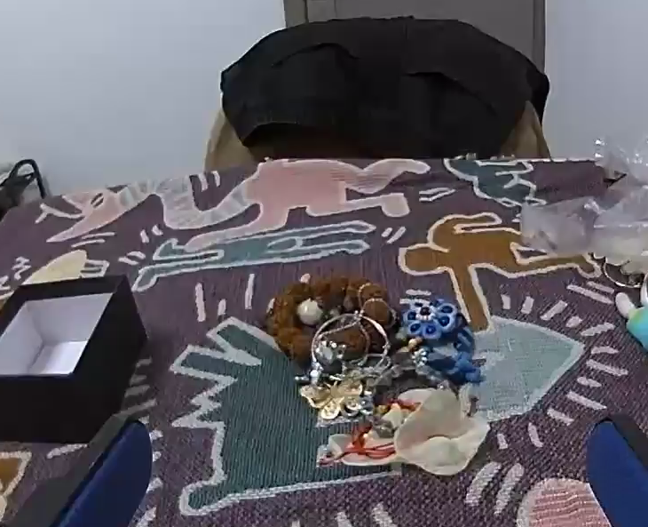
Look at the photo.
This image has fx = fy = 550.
Input: I need to know: is pixel 90,84 over 2.7 meters from the camera? (yes/no)
Output: No.
Input: If you measured from the camera, would pixel 65,168 or pixel 632,494 be closer? Reply in plain English.
Output: Pretty sure it's pixel 632,494.
Input: How far into the scene is pixel 608,337, counting from the camera? Roughly is fine. Reply in plain English.
Output: 0.4 meters.
Input: Pixel 523,15 or pixel 530,316: which one is farther away from the camera? Reply in plain English.
Output: Pixel 523,15.
Input: Looking at this photo, what's the depth of pixel 173,81? Roughly is fine. Reply in plain English.
Output: 1.8 meters or so.
